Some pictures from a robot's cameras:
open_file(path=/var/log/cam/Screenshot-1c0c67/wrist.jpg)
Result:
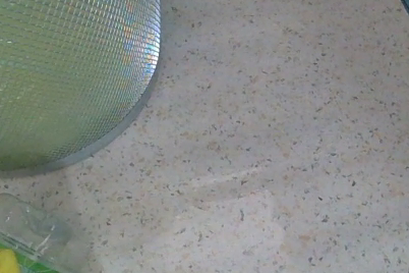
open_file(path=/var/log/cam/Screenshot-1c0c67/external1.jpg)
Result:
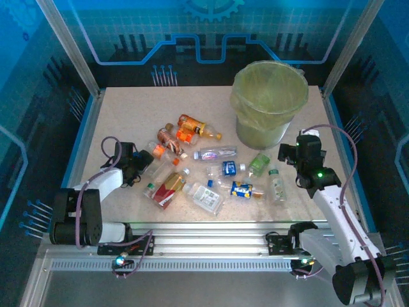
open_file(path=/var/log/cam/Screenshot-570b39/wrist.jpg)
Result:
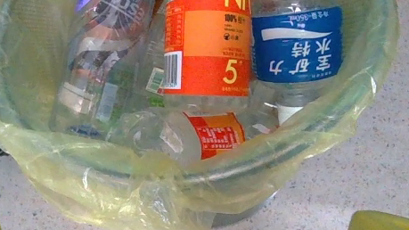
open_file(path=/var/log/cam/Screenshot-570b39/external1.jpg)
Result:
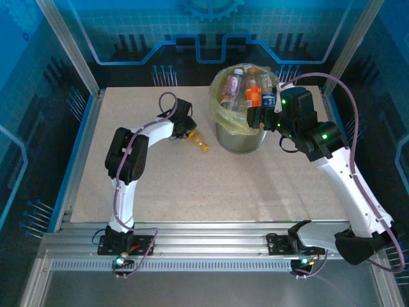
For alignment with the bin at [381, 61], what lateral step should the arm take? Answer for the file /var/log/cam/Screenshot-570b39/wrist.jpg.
right 0.109 meters
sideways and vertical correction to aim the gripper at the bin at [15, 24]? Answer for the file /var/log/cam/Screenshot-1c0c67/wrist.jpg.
left 0.079 meters and up 0.037 meters
